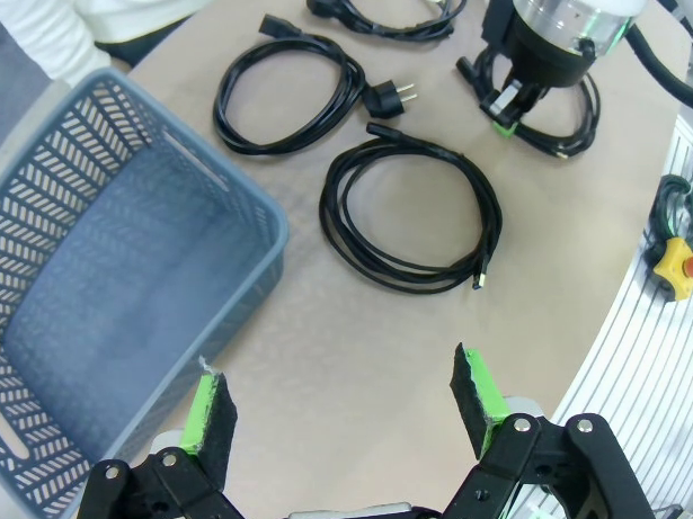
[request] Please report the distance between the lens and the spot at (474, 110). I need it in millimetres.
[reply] 416 millimetres
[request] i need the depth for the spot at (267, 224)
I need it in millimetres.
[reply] 289 millimetres
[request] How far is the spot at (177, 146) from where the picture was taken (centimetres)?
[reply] 30.3 centimetres
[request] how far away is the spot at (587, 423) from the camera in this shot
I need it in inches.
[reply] 3.4 inches
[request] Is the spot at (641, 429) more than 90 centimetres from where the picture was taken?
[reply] no
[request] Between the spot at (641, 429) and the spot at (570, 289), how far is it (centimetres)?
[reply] 36.3 centimetres
